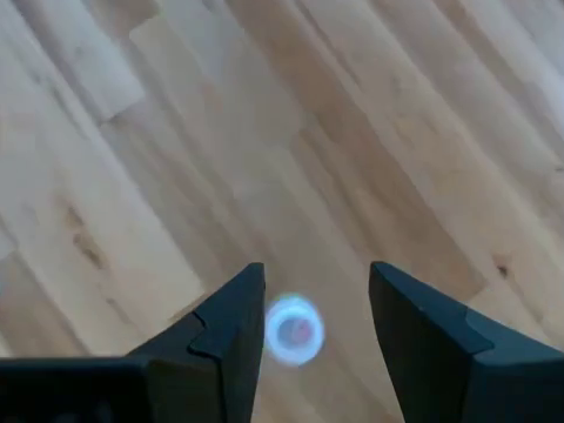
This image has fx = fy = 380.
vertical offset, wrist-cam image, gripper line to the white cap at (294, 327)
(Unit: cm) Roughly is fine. 8 cm down
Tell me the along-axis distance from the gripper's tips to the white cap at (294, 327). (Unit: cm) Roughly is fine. 8 cm
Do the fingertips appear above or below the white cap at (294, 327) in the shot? above
